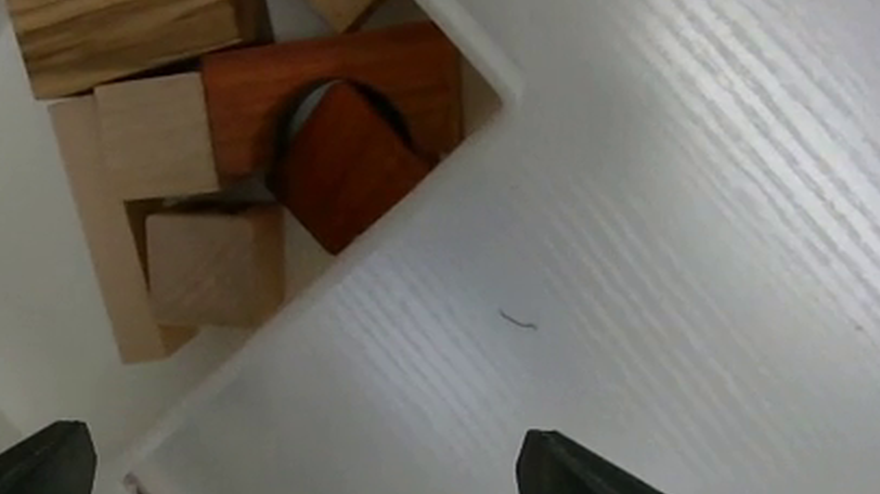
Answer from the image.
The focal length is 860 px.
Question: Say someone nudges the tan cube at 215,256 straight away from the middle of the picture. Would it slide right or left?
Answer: left

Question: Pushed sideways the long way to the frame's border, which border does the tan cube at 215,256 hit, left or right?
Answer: right

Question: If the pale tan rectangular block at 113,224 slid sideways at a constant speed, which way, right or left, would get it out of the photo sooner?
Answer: left

